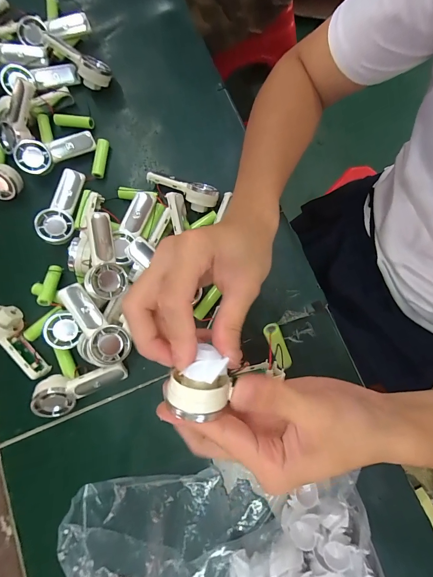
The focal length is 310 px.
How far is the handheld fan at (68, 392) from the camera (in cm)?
32.8
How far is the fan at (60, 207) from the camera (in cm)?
37.0
